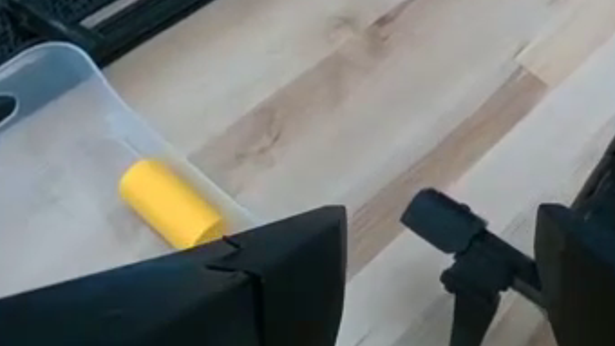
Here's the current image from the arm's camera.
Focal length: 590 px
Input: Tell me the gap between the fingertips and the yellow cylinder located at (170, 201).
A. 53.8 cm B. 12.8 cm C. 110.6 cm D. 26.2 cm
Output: D
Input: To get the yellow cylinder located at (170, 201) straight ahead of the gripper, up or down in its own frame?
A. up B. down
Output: B
